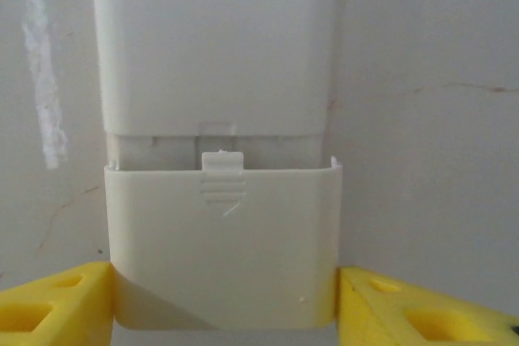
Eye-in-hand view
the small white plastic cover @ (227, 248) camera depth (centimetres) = 8.2
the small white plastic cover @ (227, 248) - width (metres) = 0.051
